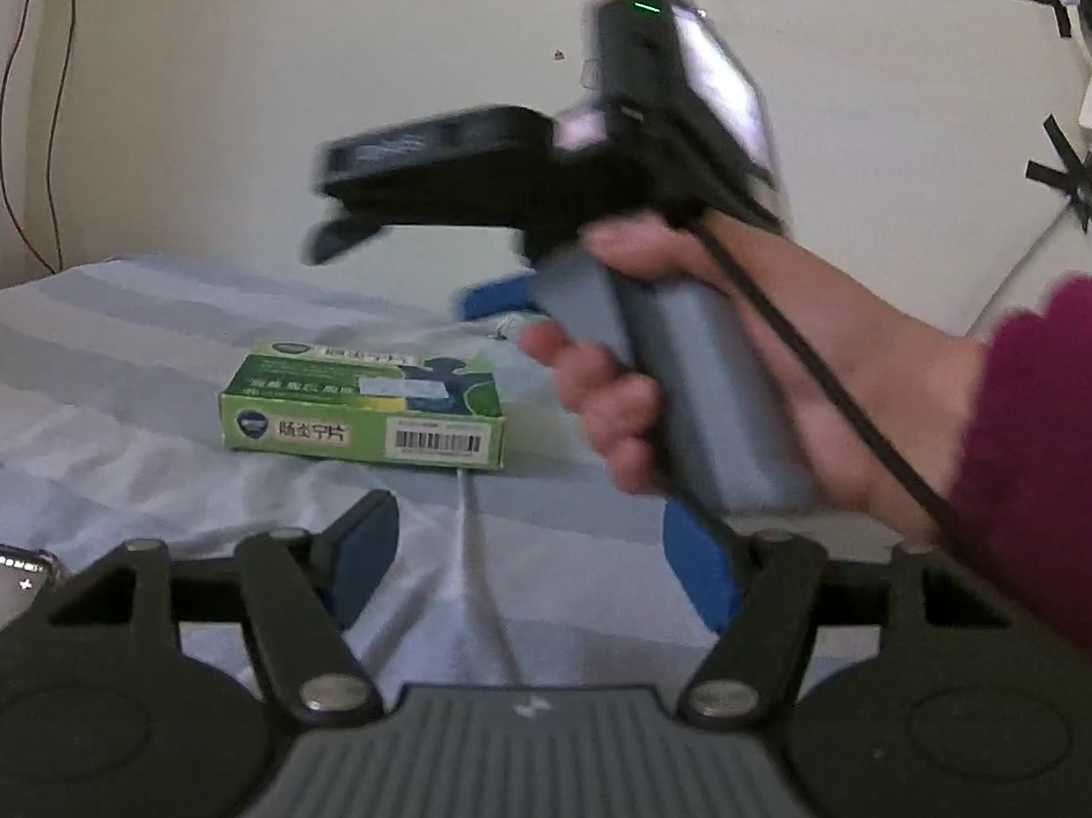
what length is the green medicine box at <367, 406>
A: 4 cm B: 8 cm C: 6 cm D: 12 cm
D: 12 cm
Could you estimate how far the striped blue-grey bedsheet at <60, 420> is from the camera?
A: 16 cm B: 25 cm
B: 25 cm
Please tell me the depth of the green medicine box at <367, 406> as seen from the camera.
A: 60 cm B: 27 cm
B: 27 cm
